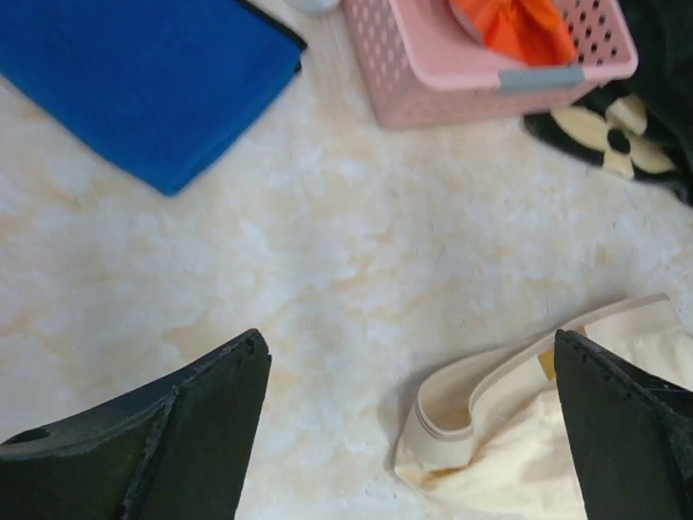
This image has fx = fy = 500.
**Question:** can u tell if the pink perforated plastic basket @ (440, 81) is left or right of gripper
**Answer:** right

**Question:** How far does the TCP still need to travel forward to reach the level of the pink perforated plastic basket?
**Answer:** around 22.1 centimeters

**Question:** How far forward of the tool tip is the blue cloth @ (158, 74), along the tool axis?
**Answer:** around 22.2 centimeters

